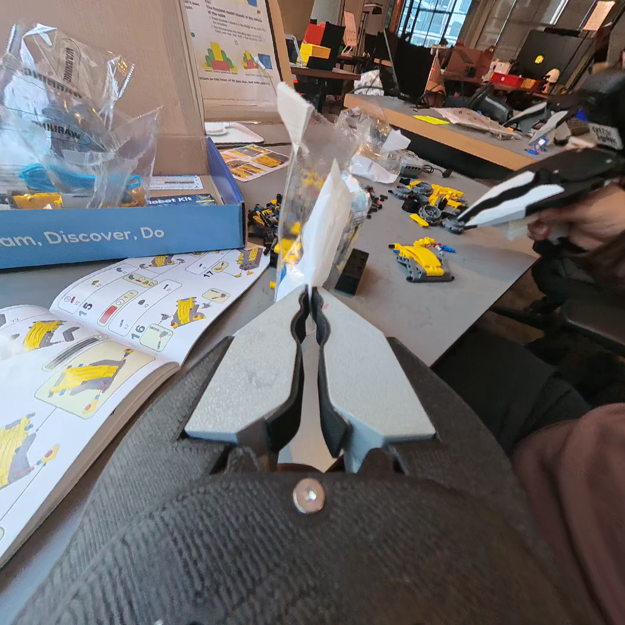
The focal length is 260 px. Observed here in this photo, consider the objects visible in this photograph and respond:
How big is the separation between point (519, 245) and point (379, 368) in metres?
0.517

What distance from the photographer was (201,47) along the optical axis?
18.22 inches

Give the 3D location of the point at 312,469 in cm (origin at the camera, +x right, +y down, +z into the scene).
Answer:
(0.0, 10.2, 17.0)

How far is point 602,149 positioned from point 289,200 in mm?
413

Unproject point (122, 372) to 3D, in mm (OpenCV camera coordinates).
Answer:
(-121, 38, 167)

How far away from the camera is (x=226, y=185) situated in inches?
13.58

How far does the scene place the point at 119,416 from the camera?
0.531ft

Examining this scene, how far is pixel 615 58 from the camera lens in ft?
10.849

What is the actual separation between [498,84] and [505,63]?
82.1cm

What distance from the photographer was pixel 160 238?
0.271m

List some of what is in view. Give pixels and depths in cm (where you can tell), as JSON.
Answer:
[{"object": "blue box", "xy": [118, 233], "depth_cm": 25.3}, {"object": "clear plastic bag", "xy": [318, 216]}, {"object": "open instruction booklet", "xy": [111, 338], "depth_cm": 19.5}]

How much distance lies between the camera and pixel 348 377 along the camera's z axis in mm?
79

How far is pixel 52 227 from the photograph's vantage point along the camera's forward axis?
0.748 feet

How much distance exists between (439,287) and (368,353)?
286 mm

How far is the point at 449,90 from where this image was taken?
115.18 inches

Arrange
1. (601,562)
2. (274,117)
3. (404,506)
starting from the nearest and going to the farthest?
(404,506) → (601,562) → (274,117)

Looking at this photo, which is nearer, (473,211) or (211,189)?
(473,211)

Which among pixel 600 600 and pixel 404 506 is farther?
pixel 600 600
